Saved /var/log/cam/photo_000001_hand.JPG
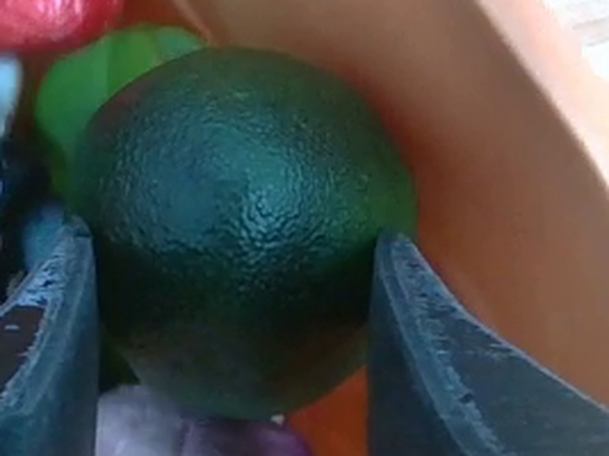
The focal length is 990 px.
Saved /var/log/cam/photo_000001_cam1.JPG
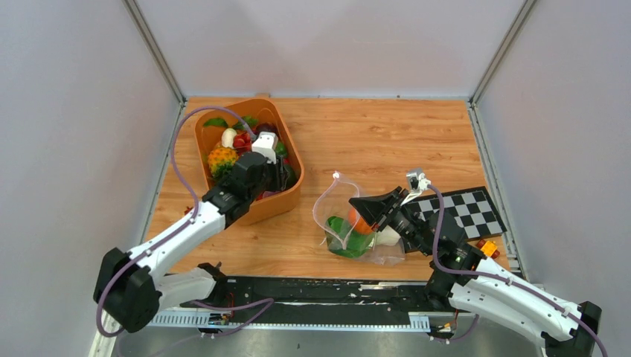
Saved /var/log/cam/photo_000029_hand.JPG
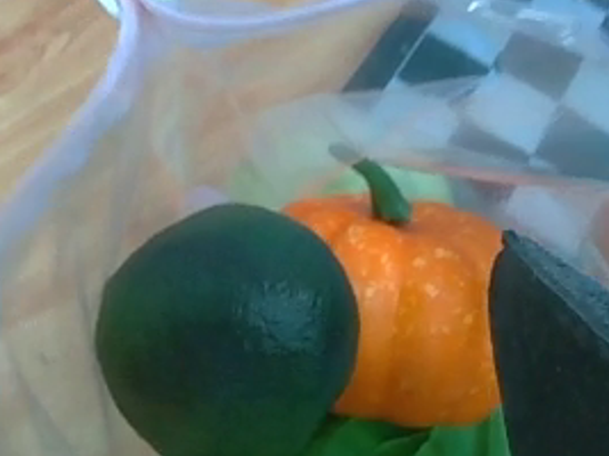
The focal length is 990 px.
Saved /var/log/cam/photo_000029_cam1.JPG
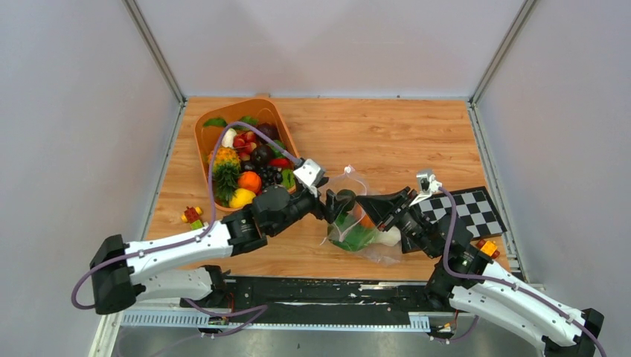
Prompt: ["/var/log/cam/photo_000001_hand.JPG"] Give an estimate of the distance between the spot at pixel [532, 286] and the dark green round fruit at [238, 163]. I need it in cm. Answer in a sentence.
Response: They're about 5.2 cm apart.

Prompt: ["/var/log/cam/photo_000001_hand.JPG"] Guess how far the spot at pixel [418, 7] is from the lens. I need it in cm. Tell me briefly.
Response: Somewhere near 13.7 cm.

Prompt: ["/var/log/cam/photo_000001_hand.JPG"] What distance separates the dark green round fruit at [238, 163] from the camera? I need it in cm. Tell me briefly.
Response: 13.7 cm or so.

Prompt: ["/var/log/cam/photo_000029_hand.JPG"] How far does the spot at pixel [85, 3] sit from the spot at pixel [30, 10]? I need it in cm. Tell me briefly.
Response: ~2.7 cm

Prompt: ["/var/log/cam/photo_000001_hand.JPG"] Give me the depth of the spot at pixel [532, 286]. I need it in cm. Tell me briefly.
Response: Estimated at 15.7 cm.

